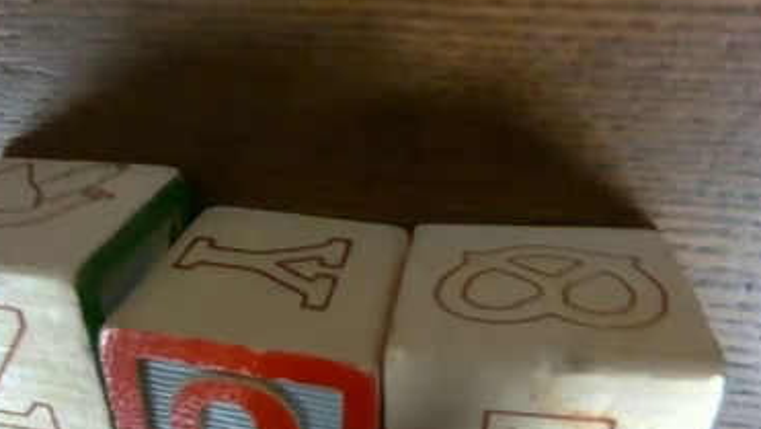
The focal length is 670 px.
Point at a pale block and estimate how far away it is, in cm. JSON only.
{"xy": [558, 362], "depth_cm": 6.1}
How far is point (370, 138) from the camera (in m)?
0.084
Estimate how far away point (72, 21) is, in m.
0.084
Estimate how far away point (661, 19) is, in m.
0.070
